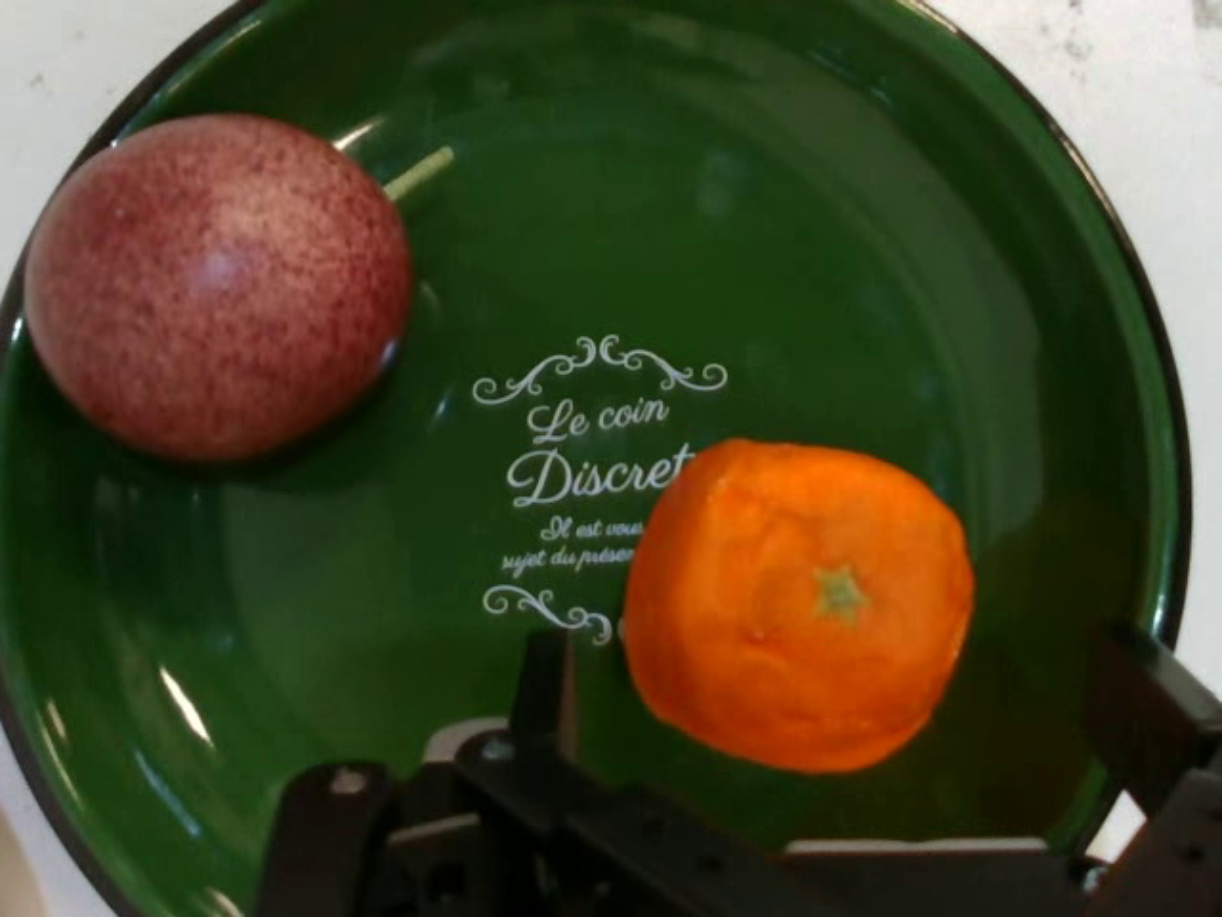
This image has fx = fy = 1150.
Question: Can you estimate how wide the mandarin located at (802, 602) actually is (centimetres)? Return JSON.
Answer: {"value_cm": 6.3}

Question: The plate located at (860, 251) and the mandarin located at (802, 602): distance (centimetres)? Return JSON.
Answer: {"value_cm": 9.1}

Question: What's the range from the camera to the plate located at (860, 251) (centimetres)? Return JSON.
Answer: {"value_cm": 24.9}

